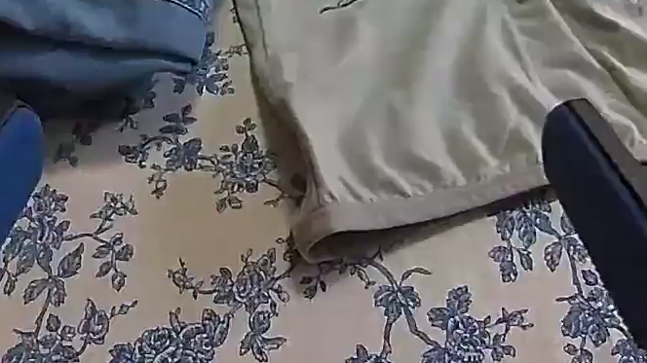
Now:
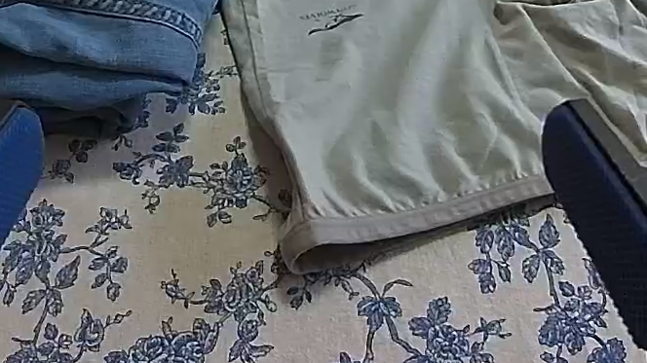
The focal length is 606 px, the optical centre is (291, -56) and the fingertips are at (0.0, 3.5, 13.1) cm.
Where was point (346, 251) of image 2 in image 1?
[362, 238]
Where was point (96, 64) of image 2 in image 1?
[101, 43]
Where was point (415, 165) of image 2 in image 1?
[433, 149]
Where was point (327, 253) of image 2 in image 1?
[343, 240]
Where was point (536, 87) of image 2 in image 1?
[555, 68]
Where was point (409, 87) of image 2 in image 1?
[425, 67]
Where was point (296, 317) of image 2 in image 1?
[310, 308]
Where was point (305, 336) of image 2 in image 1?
[319, 327]
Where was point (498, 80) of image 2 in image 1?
[516, 60]
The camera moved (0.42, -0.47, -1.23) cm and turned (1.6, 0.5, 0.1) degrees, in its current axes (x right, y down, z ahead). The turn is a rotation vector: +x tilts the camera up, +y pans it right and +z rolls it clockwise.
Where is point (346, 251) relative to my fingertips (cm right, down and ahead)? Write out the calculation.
Match in image 1: (362, 238)
Lens distortion: too large to triangulate
Depth by eye: about 25.2 cm
Right of the camera: about 2.5 cm
Down from the camera: about 14.2 cm
Offset = (right, down, depth) - fingertips = (2.5, 14.2, 25.2) - (0.0, 3.5, 13.1) = (2.5, 10.7, 12.1) cm
Would the fingertips close on that exact spot? no
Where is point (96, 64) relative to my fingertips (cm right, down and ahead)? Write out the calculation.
Match in image 1: (101, 43)
Lens distortion: small
Corrected for the turn = (101, 43) rotated by (-1.6, -0.5, -0.1) degrees = (94, 61)
Disparity in y = 61 - 64 = -3 px, too small to triangulate
Depth by eye: about 29.4 cm
Right of the camera: about -10.0 cm
Down from the camera: about 6.2 cm
Offset = (right, down, depth) - fingertips = (-10.0, 6.2, 29.4) - (0.0, 3.5, 13.1) = (-10.0, 2.7, 16.3) cm
Would the fingertips close on that exact spot? no
